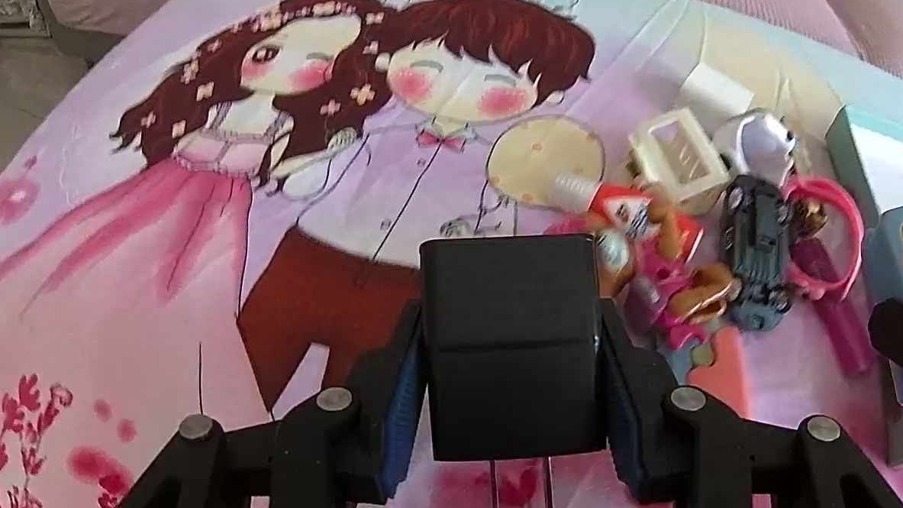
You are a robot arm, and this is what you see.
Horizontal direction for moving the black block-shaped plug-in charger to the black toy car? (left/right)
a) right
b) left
a)
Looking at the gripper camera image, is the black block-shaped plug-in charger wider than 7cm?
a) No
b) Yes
a)
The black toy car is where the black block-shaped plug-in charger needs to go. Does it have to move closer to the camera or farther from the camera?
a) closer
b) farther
b)
